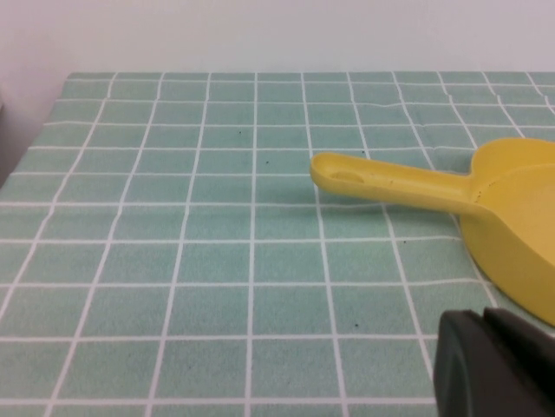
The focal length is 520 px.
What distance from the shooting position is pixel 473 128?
517 millimetres

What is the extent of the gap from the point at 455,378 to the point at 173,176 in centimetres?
37.4

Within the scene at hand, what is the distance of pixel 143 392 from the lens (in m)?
0.289

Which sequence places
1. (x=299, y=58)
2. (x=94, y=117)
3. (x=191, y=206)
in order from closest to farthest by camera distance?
(x=191, y=206), (x=94, y=117), (x=299, y=58)

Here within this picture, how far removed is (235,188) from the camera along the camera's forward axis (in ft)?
1.426

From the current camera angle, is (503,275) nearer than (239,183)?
Yes

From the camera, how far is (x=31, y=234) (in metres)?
0.387

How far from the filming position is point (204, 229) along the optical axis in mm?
394

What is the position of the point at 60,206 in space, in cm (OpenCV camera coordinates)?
(-16.8, -0.8, 41.3)

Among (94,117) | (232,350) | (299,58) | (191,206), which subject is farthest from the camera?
(299,58)

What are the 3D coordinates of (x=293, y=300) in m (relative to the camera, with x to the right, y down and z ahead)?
(0.012, 0.055, 0.342)

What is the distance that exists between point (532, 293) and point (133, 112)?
396 millimetres

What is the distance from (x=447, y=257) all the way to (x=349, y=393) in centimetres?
13.4

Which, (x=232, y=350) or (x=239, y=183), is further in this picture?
(x=239, y=183)

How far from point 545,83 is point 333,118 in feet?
0.842

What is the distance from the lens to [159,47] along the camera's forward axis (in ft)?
1.923

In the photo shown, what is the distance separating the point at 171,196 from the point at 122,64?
249 mm

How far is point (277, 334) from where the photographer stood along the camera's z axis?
0.321 m

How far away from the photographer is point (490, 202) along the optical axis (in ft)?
1.373

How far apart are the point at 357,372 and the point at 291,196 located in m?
0.168

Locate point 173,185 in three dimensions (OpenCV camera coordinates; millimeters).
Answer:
(-84, -25, 436)

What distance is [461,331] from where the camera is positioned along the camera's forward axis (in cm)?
9.9
